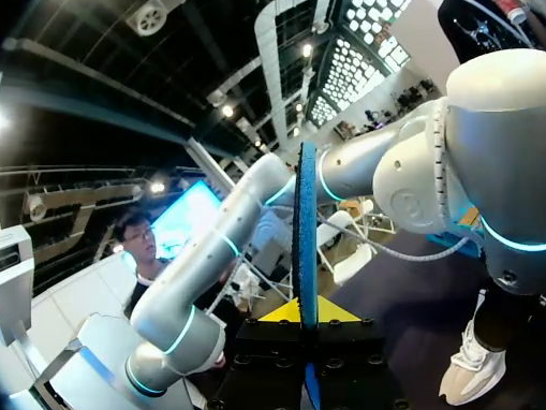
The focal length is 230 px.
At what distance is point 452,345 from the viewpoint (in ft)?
1.034

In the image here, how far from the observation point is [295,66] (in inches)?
270.81

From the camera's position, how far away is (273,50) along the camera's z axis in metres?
5.120

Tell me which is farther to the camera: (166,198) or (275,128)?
(275,128)

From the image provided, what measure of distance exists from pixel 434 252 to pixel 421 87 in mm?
7376

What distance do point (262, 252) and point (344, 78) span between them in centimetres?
700.0

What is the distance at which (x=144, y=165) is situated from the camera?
6181 mm

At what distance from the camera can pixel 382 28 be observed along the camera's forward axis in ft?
15.170

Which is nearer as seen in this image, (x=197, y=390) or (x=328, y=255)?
(x=197, y=390)

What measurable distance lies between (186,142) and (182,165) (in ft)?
3.194

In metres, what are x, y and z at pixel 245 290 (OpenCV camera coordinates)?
(-0.581, 1.637, 4.159)

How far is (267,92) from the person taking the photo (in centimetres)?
697.9

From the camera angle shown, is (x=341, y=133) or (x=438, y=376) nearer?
(x=438, y=376)

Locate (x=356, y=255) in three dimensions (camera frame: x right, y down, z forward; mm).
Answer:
(751, 464, 1912)

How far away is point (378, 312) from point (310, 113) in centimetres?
805.9

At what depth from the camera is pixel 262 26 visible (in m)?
4.028

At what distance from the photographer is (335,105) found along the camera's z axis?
744.3 centimetres

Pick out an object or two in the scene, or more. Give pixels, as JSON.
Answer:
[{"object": "shoe", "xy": [474, 364]}, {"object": "insole", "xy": [305, 229]}]
